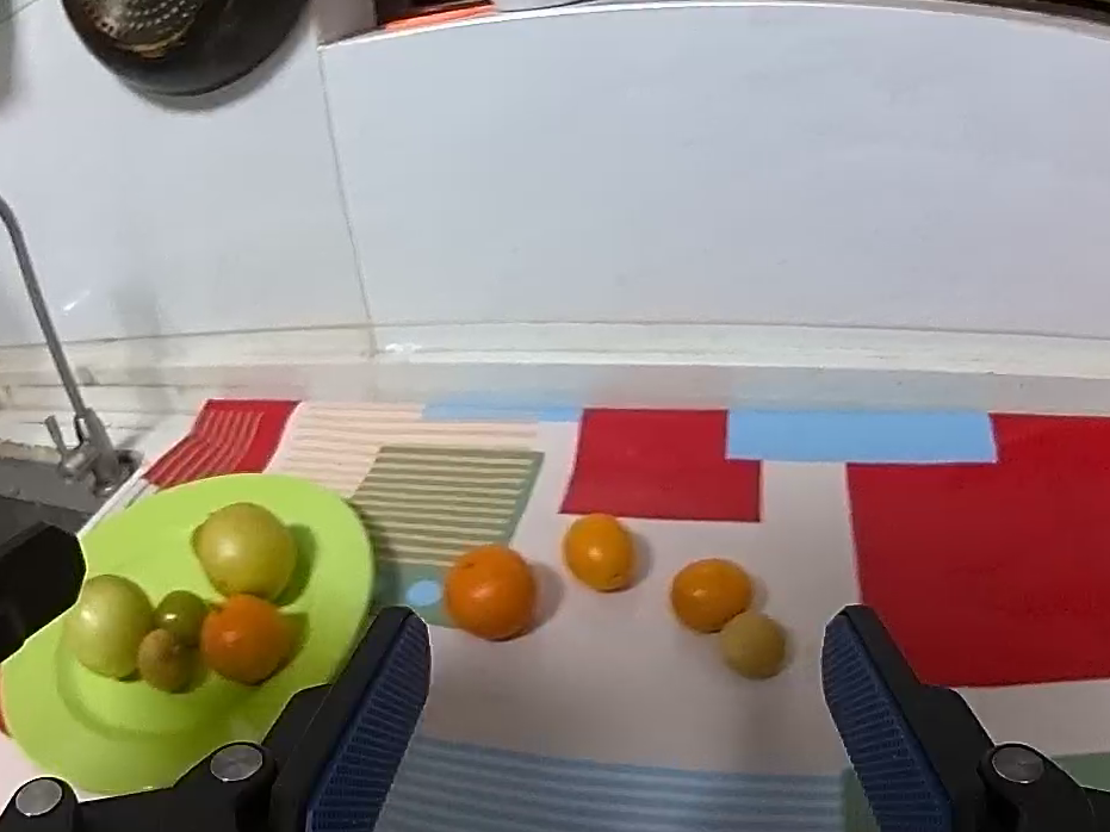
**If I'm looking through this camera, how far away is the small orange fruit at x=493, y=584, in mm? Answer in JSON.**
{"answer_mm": 301}

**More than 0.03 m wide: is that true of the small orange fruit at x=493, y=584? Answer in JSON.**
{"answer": true}

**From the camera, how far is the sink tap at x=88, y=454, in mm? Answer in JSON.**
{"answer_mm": 437}

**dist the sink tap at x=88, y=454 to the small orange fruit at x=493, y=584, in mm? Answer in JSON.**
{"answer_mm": 369}

